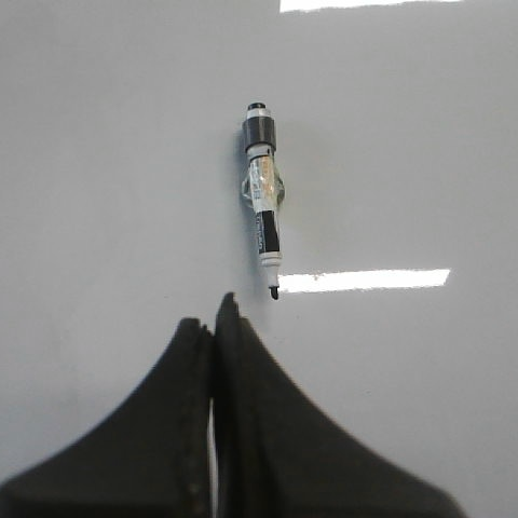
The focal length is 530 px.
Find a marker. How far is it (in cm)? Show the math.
Position in the image: (262, 186)
Edges: (263, 104), (263, 269)
Span in pixels = 269 − 104 = 165 px
Physical span ≈ 11.3 cm
Depth = focal length × physical span ÷ span in pixels = 530 × 11.3 ÷ 165 = 36.3 cm
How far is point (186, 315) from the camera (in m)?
0.37
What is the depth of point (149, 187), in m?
0.39
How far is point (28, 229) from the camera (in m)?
0.38
